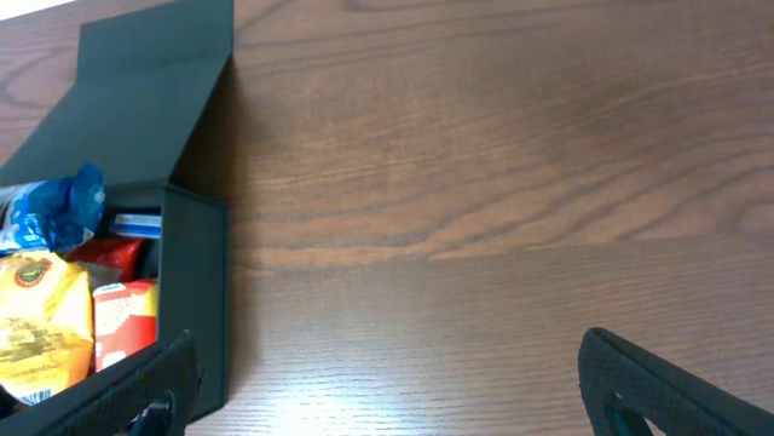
How far apart are the fingertips and the blue foil snack packet at (x=52, y=210)?
(1) 51.5 centimeters (2) 30.9 centimeters (3) 86.0 centimeters (4) 143.5 centimeters
(2)
Is the yellow snack packet at (x=46, y=339) less than 80 centimeters away from the gripper tips or not?
(1) Yes (2) No
(1)
